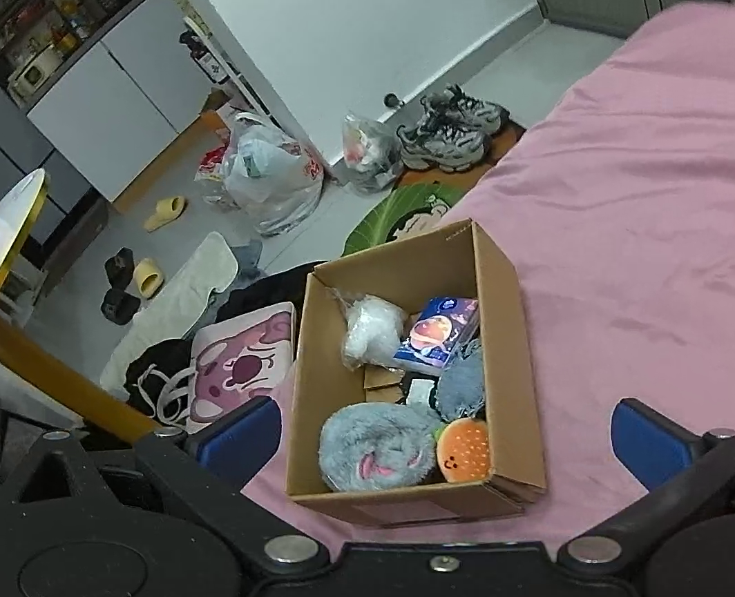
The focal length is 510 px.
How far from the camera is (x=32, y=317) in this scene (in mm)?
2337

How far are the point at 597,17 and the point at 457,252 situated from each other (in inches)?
52.89

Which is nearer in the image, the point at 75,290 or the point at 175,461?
the point at 175,461

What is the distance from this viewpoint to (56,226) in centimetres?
253.5

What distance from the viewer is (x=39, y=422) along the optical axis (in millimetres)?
1260

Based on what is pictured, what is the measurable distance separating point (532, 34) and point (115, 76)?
174.1 cm

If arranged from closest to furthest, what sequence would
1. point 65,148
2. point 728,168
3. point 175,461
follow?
point 175,461 → point 728,168 → point 65,148

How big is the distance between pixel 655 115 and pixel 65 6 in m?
2.61

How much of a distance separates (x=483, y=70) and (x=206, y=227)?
1.06 metres

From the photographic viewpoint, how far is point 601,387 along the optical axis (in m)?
0.34

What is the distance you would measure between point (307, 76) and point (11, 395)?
1.21 metres

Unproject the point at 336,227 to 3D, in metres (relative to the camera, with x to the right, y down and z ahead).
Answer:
(-0.083, -0.187, 1.363)

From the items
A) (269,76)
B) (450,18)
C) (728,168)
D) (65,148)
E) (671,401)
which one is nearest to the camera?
(671,401)

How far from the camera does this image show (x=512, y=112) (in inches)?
50.72

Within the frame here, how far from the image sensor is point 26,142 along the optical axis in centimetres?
221.7

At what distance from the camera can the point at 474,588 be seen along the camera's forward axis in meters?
0.05

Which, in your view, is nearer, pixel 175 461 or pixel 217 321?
pixel 175 461

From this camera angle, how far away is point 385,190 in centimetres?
134.4

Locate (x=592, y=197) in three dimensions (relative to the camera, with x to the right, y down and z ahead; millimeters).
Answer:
(203, -92, 431)

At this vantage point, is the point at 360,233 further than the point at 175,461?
Yes

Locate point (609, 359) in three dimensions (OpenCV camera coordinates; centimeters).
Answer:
(17.6, 4.7, 34.8)

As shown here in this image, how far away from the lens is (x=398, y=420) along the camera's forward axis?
352mm

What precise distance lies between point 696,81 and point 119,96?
225.5 cm
